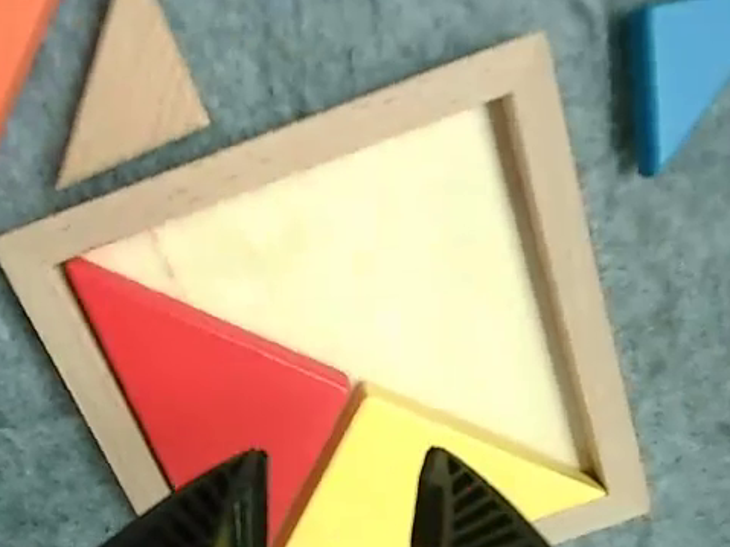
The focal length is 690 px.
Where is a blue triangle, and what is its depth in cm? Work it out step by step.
Pixel: (701, 54)
Endpoints: (629, 12), (724, 84)
Span in pixels = √((724 - 629)² + (84 - 12)²) = 119 px
Actual span ≈ 2.5 cm
Distance from the camera = focal length × actual span / span in pixels = 690 × 2.5 / 119 = 14.5 cm
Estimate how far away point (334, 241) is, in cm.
15.4
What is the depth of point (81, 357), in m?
0.15
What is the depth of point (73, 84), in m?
0.14
